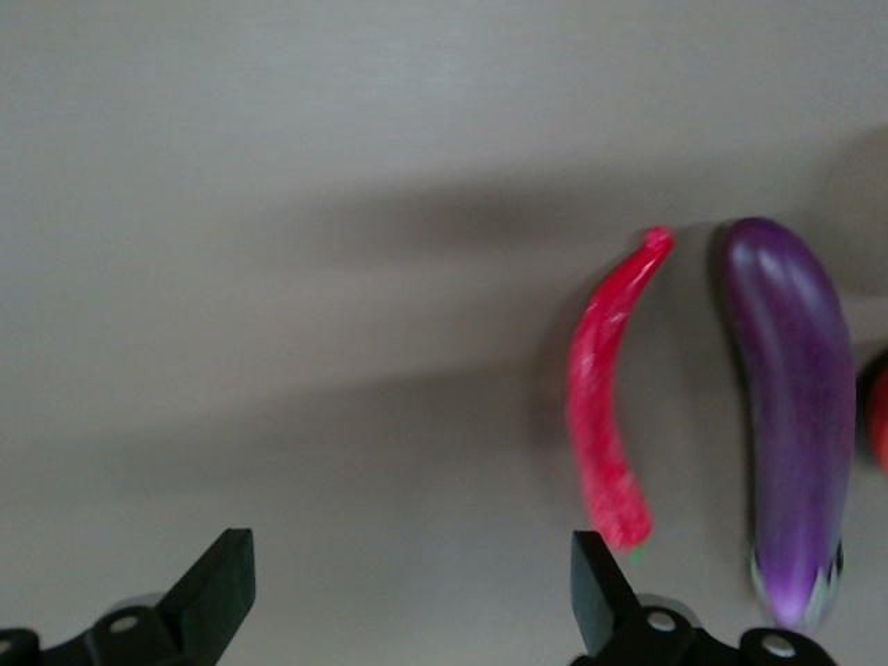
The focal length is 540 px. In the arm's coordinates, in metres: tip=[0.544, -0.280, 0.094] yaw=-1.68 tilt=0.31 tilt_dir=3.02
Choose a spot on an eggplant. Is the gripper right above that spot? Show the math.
Eggplant: pixel (784, 308)
Going straight down, the gripper lands at: (426, 384)
Error right in the image ≈ 0.150 m
Error up in the image ≈ 0.045 m
Image right, in the arm's axes = (cos(yaw), sin(yaw)) = (cos(-1.68), sin(-1.68)) = (-0.109, -0.994)
Image up, in the arm's axes = (-sin(yaw), cos(yaw)) = (0.994, -0.109)
Move = error right × image right + error up × image up = 0.150 × (-0.109, -0.994) + 0.045 × (0.994, -0.109) = (0.028, -0.154) m
New position = tip + move = (0.544, -0.280) + (0.028, -0.154) = (0.572, -0.434) m
Distance to move = √(0.028² + (-0.154)²) = 0.157 m
Lined up (within 0.02 m)? 0.157 ≥ 0.02, so no
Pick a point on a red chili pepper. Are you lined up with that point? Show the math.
Red chili pepper: pixel (615, 502)
Going straight down, the gripper lands at: (426, 384)
Error right in the image ≈ 0.091 m
Error up in the image ≈ -0.055 m
Image right, in the arm's axes = (cos(yaw), sin(yaw)) = (cos(-1.68), sin(-1.68)) = (-0.109, -0.994)
Image up, in the arm's axes = (-sin(yaw), cos(yaw)) = (0.994, -0.109)
Move = error right × image right + error up × image up = 0.091 × (-0.109, -0.994) + (-0.055) × (0.994, -0.109) = (-0.065, -0.084) m
New position = tip + move = (0.544, -0.280) + (-0.065, -0.084) = (0.479, -0.364) m
Distance to move = √((-0.065)² + (-0.084)²) = 0.106 m
Lined up (within 0.02 m)? 0.106 ≥ 0.02, so no
